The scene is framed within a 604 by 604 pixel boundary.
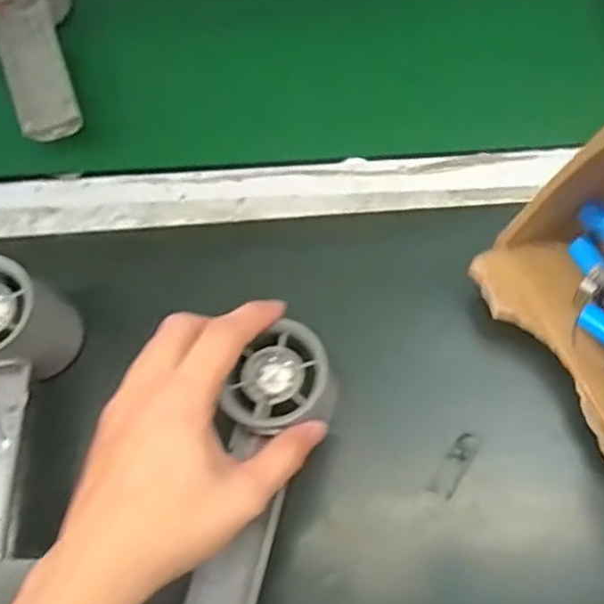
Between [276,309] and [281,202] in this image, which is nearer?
[276,309]

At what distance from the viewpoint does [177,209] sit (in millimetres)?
435

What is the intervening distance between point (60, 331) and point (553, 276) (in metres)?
0.280

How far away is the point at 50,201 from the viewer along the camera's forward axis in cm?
44.9

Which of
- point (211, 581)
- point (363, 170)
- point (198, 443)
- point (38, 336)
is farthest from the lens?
point (363, 170)

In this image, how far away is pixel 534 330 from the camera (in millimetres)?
326

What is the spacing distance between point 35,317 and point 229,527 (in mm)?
162

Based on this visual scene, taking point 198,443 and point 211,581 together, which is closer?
point 198,443

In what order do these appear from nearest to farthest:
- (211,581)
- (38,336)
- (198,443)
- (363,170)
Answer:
(198,443) → (211,581) → (38,336) → (363,170)

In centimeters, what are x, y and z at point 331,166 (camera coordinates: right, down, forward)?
(2.4, -8.7, 43.0)

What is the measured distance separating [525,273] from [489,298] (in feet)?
0.088

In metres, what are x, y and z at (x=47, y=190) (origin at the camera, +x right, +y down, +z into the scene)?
(-0.152, -0.065, 0.451)

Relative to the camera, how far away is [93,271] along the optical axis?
1.475 feet

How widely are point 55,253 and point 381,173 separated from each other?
0.687ft

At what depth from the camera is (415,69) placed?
1346mm

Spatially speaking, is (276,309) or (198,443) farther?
(276,309)

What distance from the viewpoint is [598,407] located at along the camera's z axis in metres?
0.311

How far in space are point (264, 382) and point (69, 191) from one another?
0.648 ft

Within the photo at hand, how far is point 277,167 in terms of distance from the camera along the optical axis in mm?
436

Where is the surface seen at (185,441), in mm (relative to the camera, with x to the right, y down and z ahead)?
(-48, 62, 281)

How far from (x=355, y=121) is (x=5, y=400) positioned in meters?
1.162

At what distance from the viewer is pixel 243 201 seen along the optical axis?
1.415 feet

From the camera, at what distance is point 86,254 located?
1.457 feet
